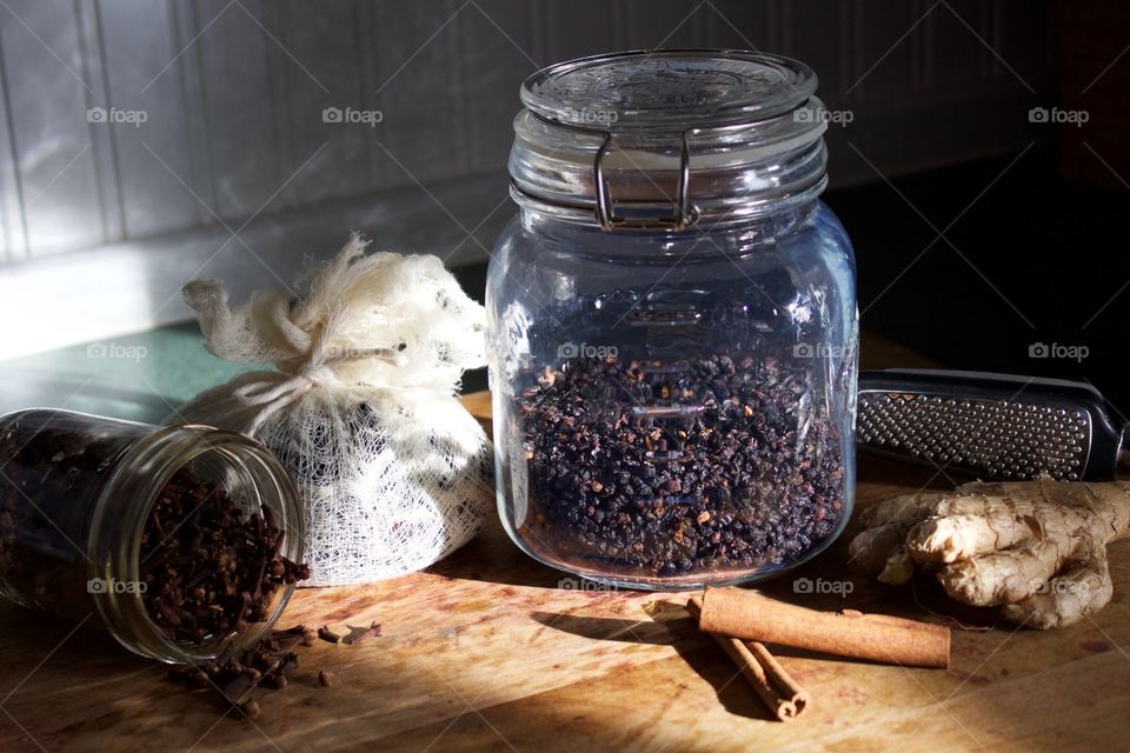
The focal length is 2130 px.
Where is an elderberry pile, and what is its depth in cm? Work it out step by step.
Location: (679, 466)
Edges: (526, 466), (842, 471)
Apparent size = √((842 − 526)² + (471 − 466)²) = 316 px
Physical size ≈ 9.7 cm
Depth = focal length × physical size ÷ apparent size = 2130 × 9.7 ÷ 316 = 65.4 cm
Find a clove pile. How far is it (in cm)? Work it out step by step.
Location: (263, 665)
Edges: (173, 679), (378, 630)
Apparent size = √((378 − 173)² + (679 − 630)²) = 211 px
Physical size ≈ 6.2 cm
Depth = focal length × physical size ÷ apparent size = 2130 × 6.2 ÷ 211 = 62.6 cm
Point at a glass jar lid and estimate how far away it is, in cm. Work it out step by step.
Location: (667, 139)
Edges: (514, 146), (825, 127)
Apparent size = √((825 − 514)² + (146 − 127)²) = 312 px
Physical size ≈ 9.4 cm
Depth = focal length × physical size ÷ apparent size = 2130 × 9.4 ÷ 312 = 64.2 cm
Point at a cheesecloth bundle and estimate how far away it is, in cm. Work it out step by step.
Location: (360, 406)
Edges: (304, 274), (429, 564)
Apparent size = √((429 − 304)² + (564 − 274)²) = 316 px
Physical size ≈ 10.2 cm
Depth = focal length × physical size ÷ apparent size = 2130 × 10.2 ÷ 316 = 68.8 cm
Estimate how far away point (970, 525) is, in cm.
64.7
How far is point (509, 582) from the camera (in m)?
0.683
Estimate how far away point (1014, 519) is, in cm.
65.7
